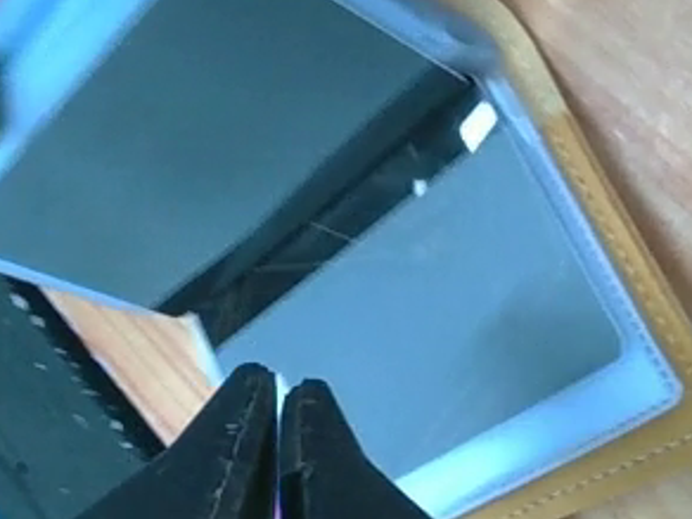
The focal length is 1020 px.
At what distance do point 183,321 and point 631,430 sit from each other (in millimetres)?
109

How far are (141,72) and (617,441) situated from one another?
94 millimetres

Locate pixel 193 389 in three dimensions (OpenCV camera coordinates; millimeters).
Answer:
(-35, 30, 234)

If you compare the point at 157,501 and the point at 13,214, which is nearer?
the point at 157,501

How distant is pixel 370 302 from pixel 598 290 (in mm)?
43

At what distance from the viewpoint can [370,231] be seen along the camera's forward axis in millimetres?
183

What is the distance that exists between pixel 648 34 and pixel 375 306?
0.215ft

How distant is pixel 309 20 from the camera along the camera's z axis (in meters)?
0.151

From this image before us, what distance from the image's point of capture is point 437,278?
0.580 feet

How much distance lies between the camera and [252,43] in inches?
6.03

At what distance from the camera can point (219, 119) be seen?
0.540ft

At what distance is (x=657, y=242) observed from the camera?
164mm

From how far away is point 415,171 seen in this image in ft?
0.576

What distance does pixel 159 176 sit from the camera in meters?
0.174

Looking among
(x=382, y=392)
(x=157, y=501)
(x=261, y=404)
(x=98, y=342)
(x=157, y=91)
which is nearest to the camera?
(x=157, y=501)

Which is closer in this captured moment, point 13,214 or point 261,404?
point 261,404

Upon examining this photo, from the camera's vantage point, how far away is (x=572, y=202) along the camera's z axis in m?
0.163

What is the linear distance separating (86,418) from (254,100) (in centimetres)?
12.9

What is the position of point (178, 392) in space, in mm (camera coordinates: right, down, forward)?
(-39, 31, 238)

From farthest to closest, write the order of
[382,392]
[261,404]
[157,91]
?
[382,392], [157,91], [261,404]

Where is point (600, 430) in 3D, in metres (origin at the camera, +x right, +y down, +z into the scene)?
(0.040, 0.027, 0.161)

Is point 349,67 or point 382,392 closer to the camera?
point 349,67

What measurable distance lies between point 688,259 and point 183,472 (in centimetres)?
9.5
